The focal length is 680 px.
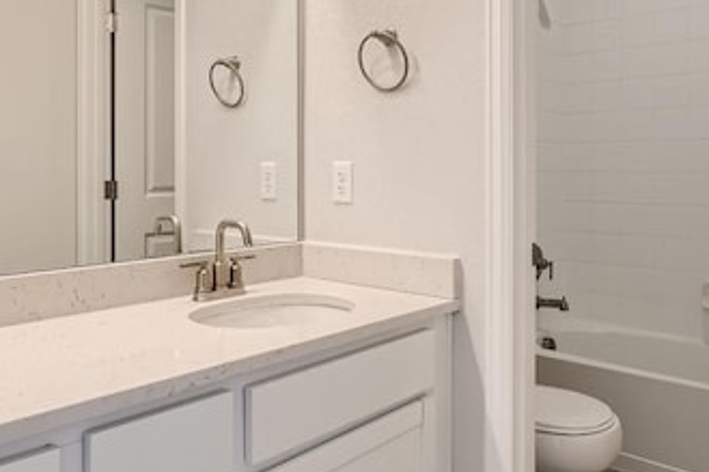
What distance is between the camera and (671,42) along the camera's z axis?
293 cm

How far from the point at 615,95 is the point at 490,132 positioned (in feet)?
5.86

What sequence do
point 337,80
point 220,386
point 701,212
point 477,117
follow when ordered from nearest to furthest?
point 220,386
point 477,117
point 337,80
point 701,212

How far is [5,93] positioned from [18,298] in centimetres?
46

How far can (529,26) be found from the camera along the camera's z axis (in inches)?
63.5

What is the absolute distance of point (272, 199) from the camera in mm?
2058

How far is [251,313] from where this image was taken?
5.93 feet

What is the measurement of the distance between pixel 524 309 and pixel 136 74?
3.79ft

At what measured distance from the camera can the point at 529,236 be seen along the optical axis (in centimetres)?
167

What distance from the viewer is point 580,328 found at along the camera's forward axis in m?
3.25

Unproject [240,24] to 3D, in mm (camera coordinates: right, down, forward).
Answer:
(-342, -635, 1966)

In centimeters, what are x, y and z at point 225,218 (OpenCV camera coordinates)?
(-37, -5, 194)

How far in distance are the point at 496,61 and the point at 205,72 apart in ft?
2.71

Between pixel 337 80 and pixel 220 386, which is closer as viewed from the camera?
pixel 220 386

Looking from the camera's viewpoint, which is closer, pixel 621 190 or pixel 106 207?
pixel 106 207

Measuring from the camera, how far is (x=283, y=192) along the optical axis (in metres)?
2.07

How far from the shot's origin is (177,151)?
1833 mm

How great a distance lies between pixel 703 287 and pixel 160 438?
8.41 feet

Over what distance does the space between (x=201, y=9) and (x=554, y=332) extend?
7.30ft

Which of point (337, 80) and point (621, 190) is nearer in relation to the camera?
point (337, 80)

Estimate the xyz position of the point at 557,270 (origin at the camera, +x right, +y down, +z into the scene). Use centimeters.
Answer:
(99, 16, 333)

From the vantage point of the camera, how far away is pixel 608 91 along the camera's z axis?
313 centimetres

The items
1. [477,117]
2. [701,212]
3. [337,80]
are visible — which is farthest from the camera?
[701,212]
